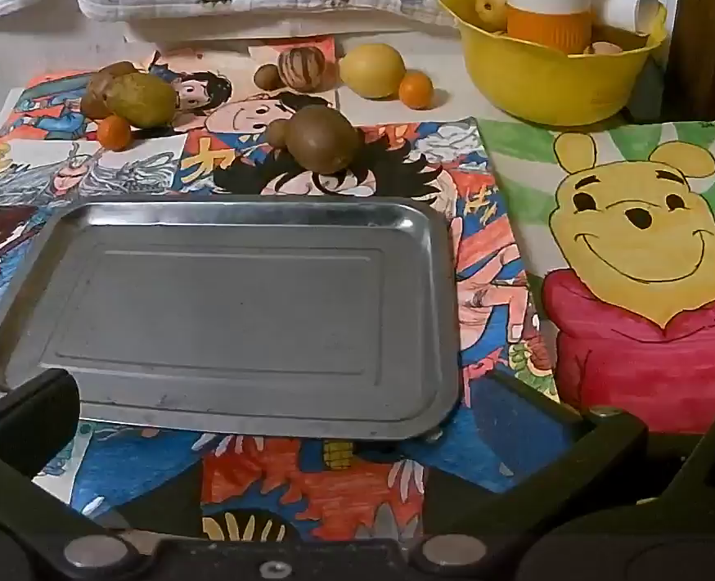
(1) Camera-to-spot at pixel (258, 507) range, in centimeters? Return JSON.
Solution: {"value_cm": 30.3}
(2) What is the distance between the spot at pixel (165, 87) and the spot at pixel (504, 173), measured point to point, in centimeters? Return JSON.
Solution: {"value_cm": 32.4}
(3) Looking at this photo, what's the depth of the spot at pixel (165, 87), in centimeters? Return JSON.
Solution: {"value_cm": 54.0}
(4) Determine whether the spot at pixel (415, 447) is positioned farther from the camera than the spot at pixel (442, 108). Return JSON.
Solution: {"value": false}
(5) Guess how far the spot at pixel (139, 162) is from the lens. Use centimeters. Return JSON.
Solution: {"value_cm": 52.0}
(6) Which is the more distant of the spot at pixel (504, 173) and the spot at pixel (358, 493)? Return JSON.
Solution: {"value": "spot at pixel (504, 173)"}
